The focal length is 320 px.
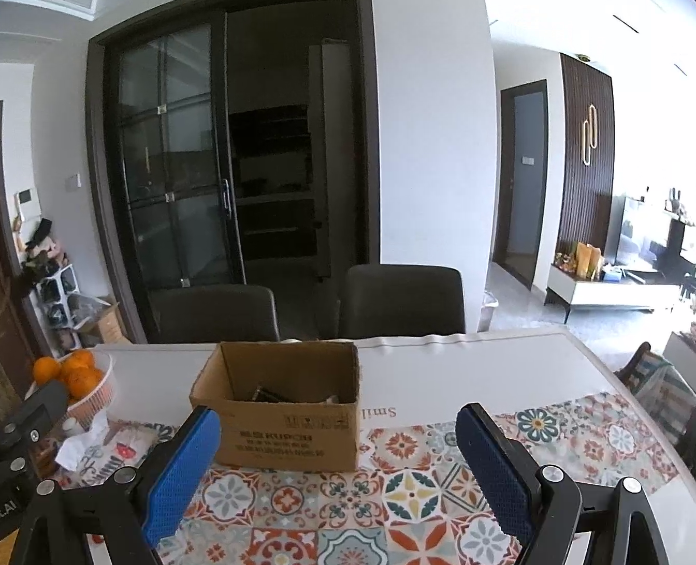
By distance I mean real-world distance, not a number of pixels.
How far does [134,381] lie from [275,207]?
2.92m

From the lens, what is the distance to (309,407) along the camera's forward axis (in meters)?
0.37

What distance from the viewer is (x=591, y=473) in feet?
1.15

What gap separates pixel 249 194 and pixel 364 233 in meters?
2.16

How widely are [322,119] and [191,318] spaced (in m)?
1.25

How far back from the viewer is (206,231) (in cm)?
159.7

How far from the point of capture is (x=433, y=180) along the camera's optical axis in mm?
1448

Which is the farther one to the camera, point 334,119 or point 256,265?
point 256,265

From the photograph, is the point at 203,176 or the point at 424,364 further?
the point at 203,176

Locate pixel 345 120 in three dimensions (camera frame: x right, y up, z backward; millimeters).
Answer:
(-8, 859, -1530)

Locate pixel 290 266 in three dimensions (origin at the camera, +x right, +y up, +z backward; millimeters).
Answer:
(-616, 180, -3389)

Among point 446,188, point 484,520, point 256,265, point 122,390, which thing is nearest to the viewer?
point 484,520

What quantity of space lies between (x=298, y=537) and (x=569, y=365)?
71.0cm

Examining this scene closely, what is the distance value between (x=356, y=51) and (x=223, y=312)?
1.48 m

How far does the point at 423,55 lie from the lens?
47.37 inches

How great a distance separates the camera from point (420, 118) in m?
1.33

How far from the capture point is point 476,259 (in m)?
1.62

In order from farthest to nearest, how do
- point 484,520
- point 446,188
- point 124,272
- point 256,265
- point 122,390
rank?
1. point 256,265
2. point 124,272
3. point 446,188
4. point 122,390
5. point 484,520

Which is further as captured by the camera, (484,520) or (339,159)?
(339,159)

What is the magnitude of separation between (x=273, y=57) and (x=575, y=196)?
10.480 feet

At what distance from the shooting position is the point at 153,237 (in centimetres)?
158.3

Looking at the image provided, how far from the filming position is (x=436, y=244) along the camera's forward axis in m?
1.57

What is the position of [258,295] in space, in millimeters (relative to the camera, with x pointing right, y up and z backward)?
(-235, -31, -819)
